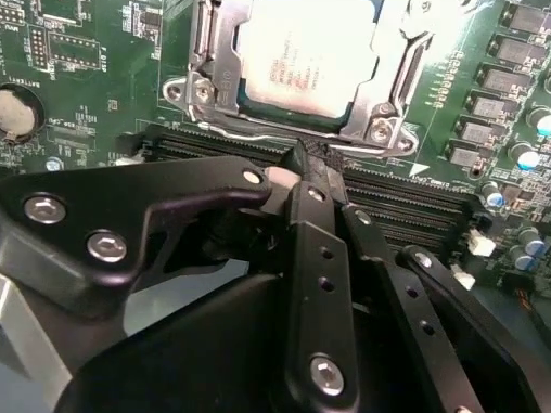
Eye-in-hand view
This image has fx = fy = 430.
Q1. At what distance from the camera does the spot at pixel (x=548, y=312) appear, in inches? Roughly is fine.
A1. Approximately 8 in.

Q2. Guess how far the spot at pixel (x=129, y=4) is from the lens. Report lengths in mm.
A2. Approximately 152 mm.

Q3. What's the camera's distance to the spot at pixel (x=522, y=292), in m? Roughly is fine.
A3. Approximately 0.20 m.

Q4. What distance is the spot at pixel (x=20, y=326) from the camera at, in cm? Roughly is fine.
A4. Approximately 7 cm.

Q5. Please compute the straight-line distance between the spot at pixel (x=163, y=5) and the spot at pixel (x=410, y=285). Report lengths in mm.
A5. Approximately 126 mm.

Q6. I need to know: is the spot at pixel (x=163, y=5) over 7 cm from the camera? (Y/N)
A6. Y.

